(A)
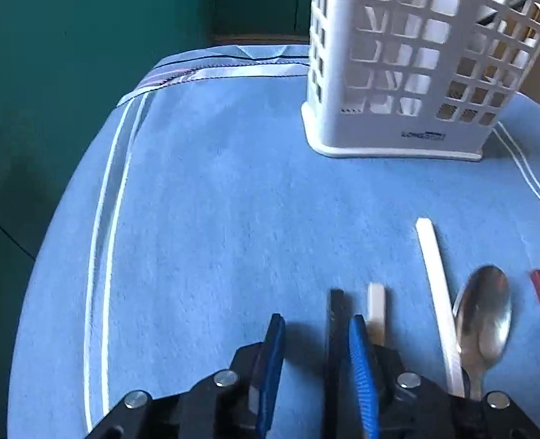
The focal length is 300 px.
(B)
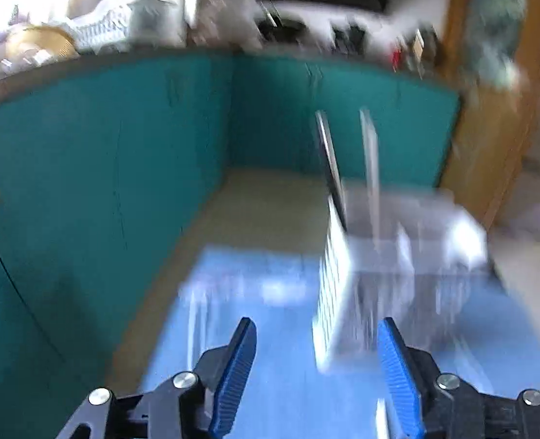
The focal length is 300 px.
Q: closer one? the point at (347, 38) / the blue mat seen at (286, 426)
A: The blue mat seen at (286, 426)
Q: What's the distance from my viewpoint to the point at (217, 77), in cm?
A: 131 cm
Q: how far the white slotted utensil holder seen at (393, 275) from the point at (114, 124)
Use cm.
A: 72 cm
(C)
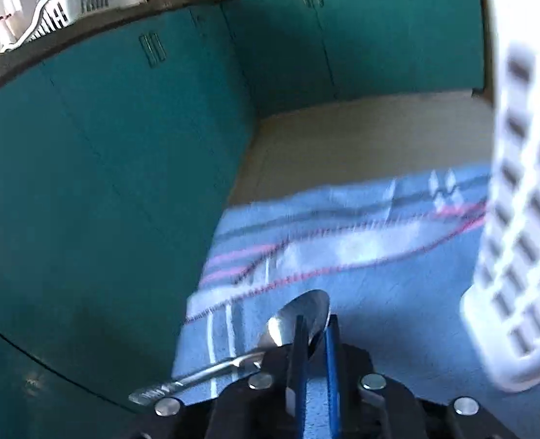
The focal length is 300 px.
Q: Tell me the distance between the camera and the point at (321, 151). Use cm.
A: 123 cm
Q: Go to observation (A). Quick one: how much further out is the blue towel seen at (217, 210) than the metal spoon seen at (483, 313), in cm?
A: 5 cm
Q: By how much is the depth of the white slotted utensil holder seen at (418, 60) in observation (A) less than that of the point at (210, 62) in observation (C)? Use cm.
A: 95 cm
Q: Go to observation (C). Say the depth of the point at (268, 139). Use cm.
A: 144 cm
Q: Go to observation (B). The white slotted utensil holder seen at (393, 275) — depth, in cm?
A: 21 cm
